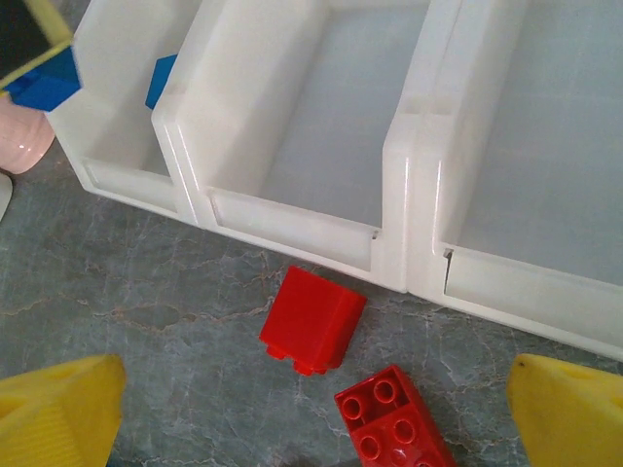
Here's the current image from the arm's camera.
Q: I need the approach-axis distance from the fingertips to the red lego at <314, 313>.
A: 0.068 m
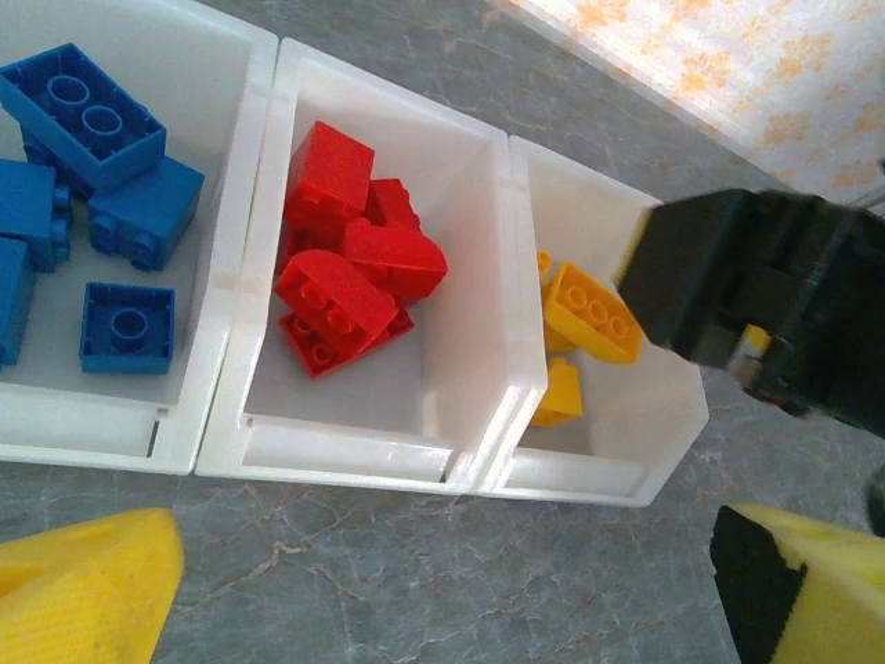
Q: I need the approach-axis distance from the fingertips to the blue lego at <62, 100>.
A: 0.156 m
